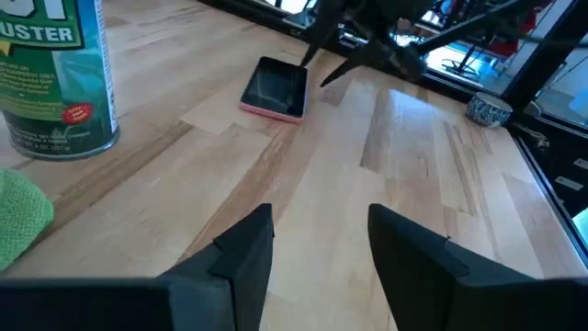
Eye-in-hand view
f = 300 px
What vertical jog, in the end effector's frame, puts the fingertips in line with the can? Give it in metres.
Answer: Looks like 0.046 m up.
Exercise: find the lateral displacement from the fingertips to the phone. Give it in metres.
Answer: Something like 0.038 m left.
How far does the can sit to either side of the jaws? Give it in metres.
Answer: Approximately 0.156 m left.
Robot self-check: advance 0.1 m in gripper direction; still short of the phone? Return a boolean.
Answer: true
